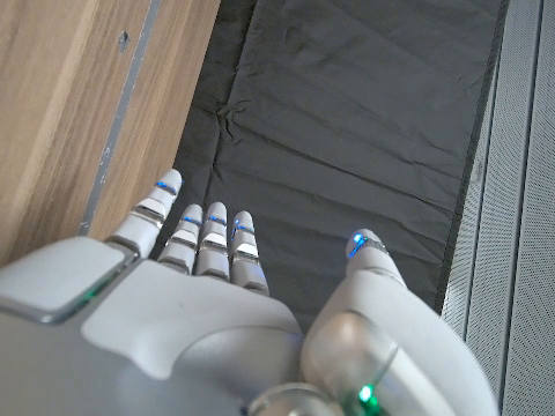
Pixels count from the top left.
Compare the depth of the surface at <489, 369> and the surface at <450, 254>; which is closer to the camera?
Answer:
the surface at <450, 254>
Between the surface at <446, 225> and the surface at <282, 283>, how far is it?
Answer:
55.5 cm
Based on this photo, what's the distance between the surface at <260, 155> and the surface at <450, 254>?
Answer:
66.3 cm
From the surface at <224, 106>, how far is the surface at <423, 289>?
Answer:
75.3 cm
From the camera, how far is the surface at <446, 225>?
Answer:
82.6 cm
How far away does the surface at <224, 106> sit from the point where this was shot?
Answer:
61.3 cm
